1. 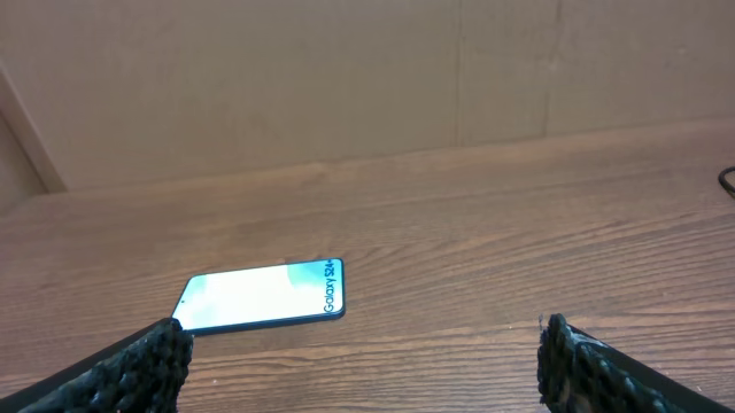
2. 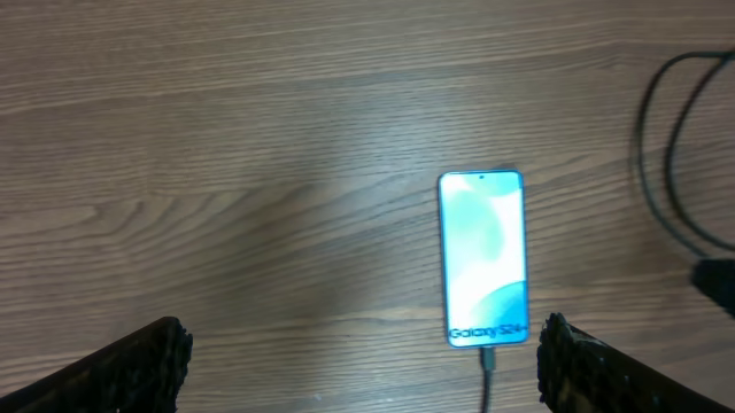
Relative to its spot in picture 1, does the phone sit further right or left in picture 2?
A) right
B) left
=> A)
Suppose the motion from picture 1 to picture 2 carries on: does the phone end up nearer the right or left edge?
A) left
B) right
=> B)
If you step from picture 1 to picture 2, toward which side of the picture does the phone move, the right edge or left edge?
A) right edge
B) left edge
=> A)
